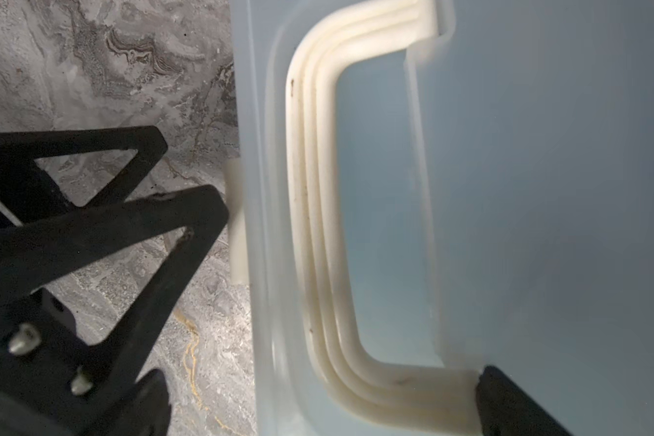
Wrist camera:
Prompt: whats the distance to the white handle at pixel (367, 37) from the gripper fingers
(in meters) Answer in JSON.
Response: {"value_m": 0.105}

